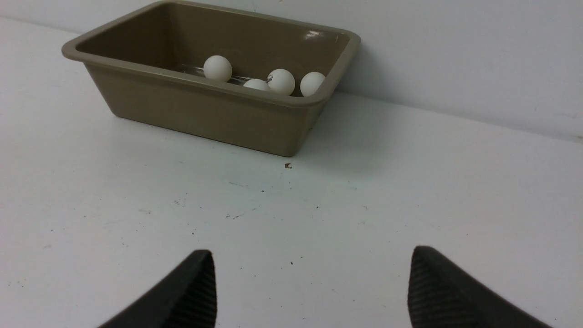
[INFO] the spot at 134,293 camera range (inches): 12.8
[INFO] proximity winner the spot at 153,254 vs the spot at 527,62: spot at 153,254
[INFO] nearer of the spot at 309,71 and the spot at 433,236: spot at 433,236
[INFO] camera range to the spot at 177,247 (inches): 14.3
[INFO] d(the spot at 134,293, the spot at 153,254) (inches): 1.5
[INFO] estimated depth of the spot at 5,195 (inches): 15.7
